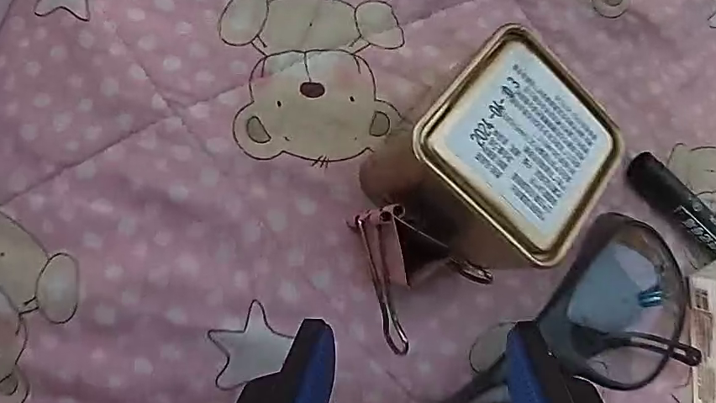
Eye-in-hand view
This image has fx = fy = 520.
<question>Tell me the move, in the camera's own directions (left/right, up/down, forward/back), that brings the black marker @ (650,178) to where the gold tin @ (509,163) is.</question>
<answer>left 6.7 cm / up 0.0 cm / back 6.6 cm</answer>
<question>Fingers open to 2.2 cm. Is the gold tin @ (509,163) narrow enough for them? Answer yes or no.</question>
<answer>no</answer>
